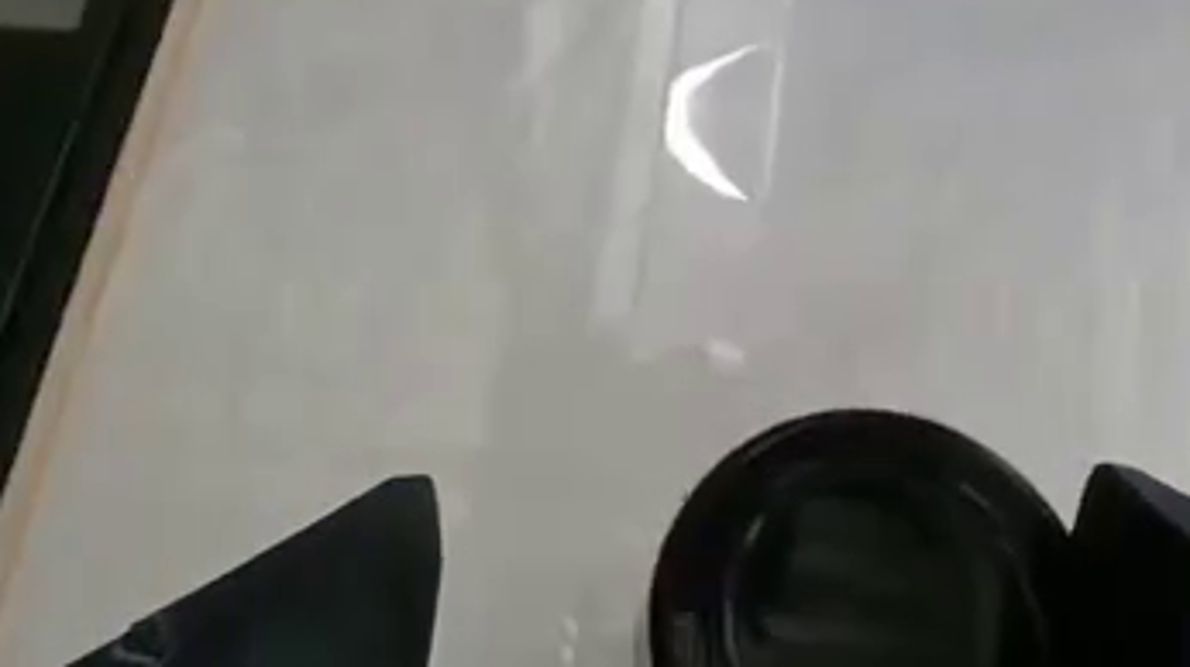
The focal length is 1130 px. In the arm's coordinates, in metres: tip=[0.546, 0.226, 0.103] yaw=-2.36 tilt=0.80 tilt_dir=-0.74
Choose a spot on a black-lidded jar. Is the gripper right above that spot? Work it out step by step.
Black-lidded jar: pixel (868, 644)
Where the gripper would land: (786, 562)
Offset right in the picture ≈ 0.008 m
Offset up in the picture ≈ -0.009 m
Picture right, in the arm's axes = (cos(yaw), sin(yaw)) = (cos(-2.36), sin(-2.36)) = (-0.710, -0.704)
Picture up, in the arm's axes = (-sin(yaw), cos(yaw)) = (0.704, -0.710)
Move = offset right × picture right + offset up × picture up = 0.008 × (-0.710, -0.704) + (-0.009) × (0.704, -0.710) = (-0.012, 0.001) m
New position = tip + move = (0.546, 0.226) + (-0.012, 0.001) = (0.534, 0.227) m
Length of the move = √((-0.012)² + 0.001²) = 0.012 m
Lined up (within 0.02 m)? 0.012 < 0.02, so yes
